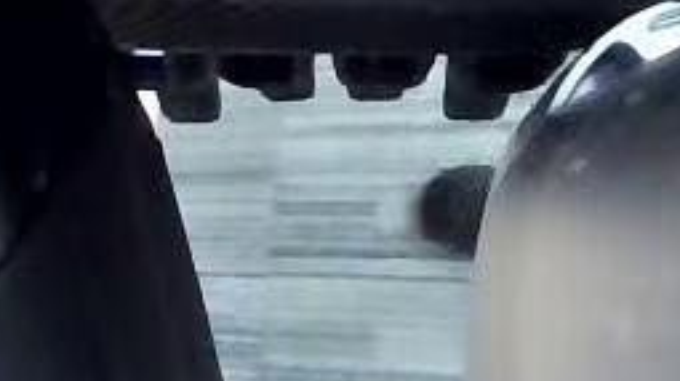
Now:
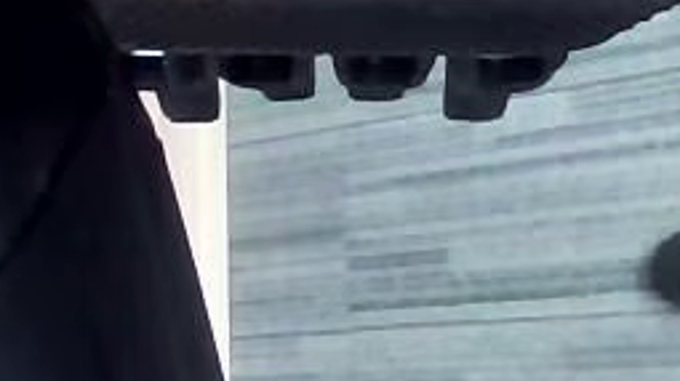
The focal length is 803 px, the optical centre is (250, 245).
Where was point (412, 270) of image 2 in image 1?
[338, 219]
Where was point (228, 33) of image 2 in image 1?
on the gripper
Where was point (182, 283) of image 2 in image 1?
on the gripper
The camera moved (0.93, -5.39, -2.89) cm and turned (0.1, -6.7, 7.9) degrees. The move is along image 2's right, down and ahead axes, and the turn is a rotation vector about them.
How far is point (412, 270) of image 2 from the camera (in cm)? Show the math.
Same point in image 1: (338, 219)
Lens distortion: small
With the camera's turn undone = (338, 219) rotated by (-0.1, 6.7, -7.9) degrees = (430, 201)
Shift in y = 201 - 270 = -69 px
Pixels from centre = 201 - 245 = -44 px
Depth = (focal length * move down - pixels from centre * move ahead) / shift = (803 * (-5.39) - (-44) * (-2.89)) / (-69) = (-4328.17 - 127.16) / (-69) = -4455.33 / (-69) = 64.6 cm
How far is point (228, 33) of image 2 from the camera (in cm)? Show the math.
Same point in image 1: it moves with the camera, so can't triangulate
Depth: about 7.9 cm
